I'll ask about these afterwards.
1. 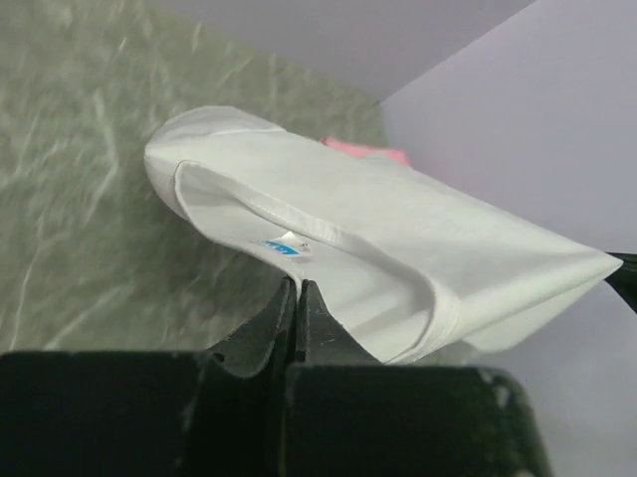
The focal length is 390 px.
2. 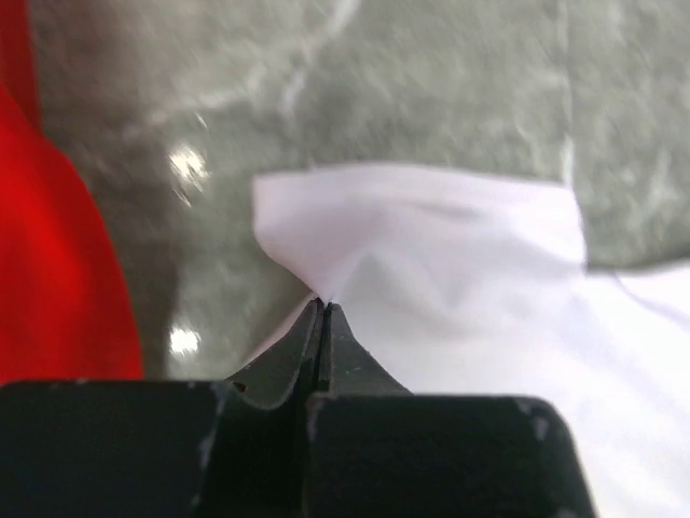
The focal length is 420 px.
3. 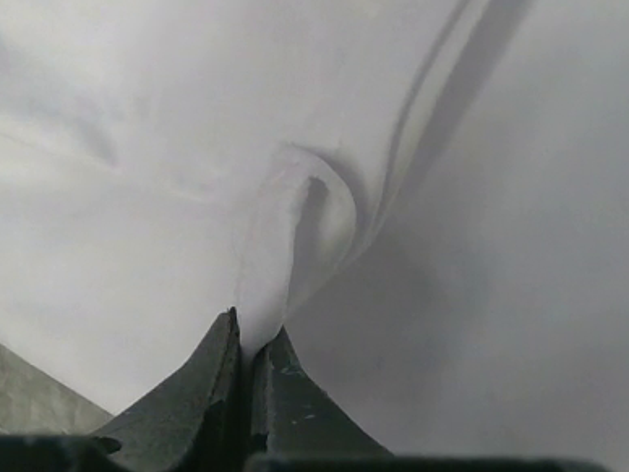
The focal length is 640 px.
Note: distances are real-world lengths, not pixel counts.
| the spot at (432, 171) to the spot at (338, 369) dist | 6.1 cm. |
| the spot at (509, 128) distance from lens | 16.8 cm. |
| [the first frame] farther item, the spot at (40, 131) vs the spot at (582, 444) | The spot at (582, 444). |
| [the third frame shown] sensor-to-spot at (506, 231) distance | 16.9 cm. |
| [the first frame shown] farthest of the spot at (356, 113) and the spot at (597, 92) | The spot at (356, 113). |
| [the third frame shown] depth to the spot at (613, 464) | 16.5 cm. |
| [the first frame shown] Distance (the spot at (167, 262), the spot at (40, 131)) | 17.8 cm. |
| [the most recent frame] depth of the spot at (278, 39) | 18.4 cm. |
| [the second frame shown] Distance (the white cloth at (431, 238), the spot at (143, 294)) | 13.4 cm. |
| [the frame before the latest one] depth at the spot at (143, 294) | 17.8 cm. |
